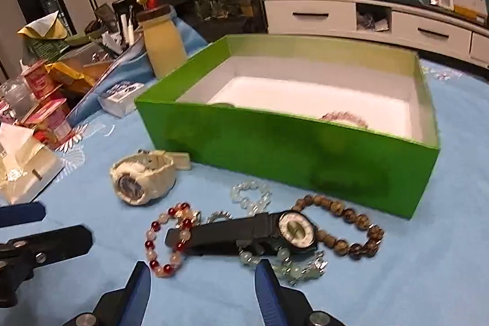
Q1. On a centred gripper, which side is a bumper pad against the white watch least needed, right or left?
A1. right

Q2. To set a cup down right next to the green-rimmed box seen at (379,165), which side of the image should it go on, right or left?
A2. right

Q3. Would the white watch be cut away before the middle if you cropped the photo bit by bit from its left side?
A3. yes

